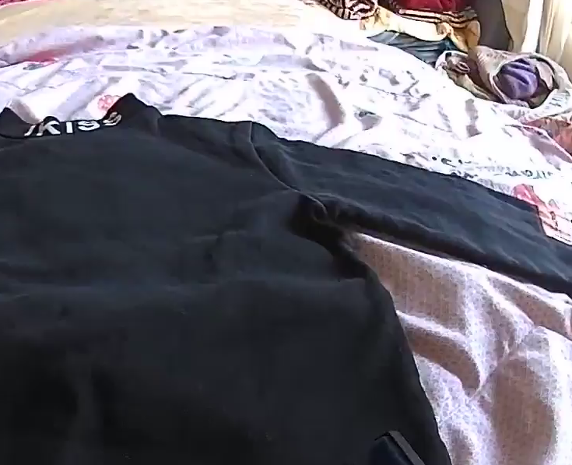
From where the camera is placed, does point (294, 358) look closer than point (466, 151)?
Yes

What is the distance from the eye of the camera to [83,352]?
202 mm

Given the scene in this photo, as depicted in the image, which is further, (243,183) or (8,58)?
(8,58)

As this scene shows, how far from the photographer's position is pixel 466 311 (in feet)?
0.88

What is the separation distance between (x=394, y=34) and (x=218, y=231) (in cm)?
163.6

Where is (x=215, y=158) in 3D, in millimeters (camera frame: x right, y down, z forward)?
(-57, -62, 391)

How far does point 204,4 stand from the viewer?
1240 millimetres

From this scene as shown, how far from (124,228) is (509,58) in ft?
5.59

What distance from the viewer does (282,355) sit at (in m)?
0.23

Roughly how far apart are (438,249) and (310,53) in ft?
1.80

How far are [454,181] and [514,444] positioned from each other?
0.854 feet

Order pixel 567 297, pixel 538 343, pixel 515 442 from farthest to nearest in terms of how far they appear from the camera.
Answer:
1. pixel 567 297
2. pixel 538 343
3. pixel 515 442

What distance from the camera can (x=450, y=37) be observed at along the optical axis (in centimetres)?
175.8

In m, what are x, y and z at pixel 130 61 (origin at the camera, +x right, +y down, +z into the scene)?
(-0.214, -0.257, 0.646)

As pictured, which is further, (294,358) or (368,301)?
(368,301)

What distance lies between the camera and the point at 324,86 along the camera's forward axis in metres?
0.62

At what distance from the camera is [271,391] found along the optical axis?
21.1 centimetres

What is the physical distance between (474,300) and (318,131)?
0.895 ft

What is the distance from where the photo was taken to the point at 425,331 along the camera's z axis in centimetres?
25.6

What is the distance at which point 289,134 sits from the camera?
18.76 inches

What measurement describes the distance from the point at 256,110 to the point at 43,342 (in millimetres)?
382

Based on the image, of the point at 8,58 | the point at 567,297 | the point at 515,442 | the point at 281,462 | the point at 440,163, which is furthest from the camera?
the point at 8,58

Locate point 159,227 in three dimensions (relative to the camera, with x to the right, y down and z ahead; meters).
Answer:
(-0.083, -0.004, 0.308)
